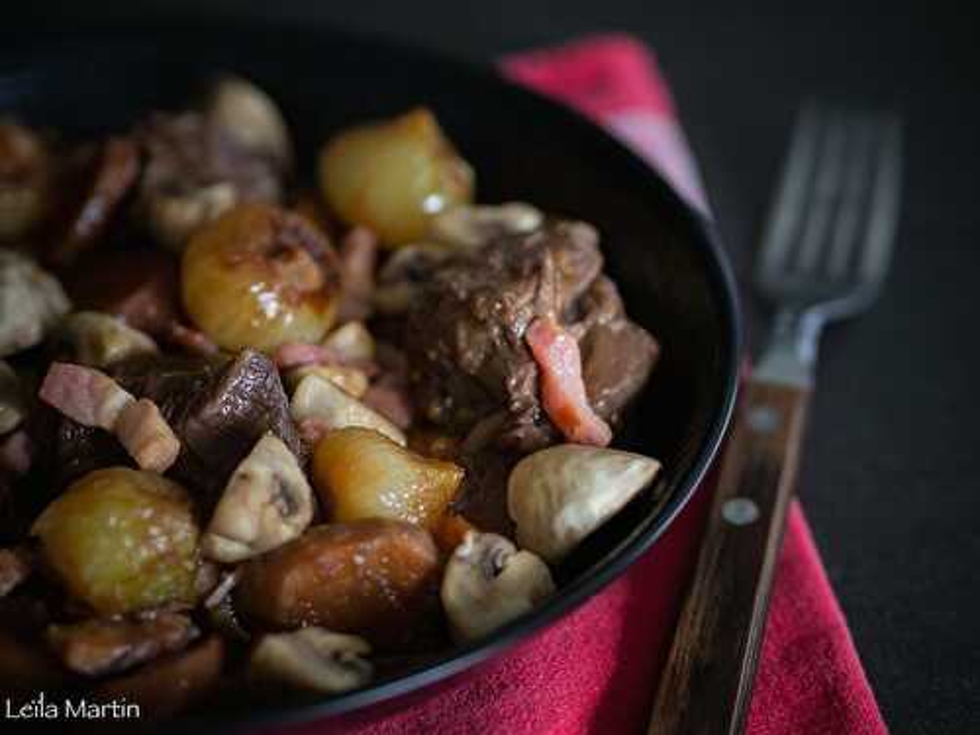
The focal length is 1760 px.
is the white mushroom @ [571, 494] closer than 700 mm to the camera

Yes.

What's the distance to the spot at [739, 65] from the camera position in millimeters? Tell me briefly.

I'd estimate 575 mm.

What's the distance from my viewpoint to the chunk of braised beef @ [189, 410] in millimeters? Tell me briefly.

Depth: 352 mm.

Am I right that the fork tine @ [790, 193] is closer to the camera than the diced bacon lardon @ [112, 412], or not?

No.

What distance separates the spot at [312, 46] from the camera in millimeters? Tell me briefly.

Its depth is about 454 mm.

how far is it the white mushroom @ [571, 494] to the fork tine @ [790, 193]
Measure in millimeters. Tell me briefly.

Roughly 166 mm in a straight line.

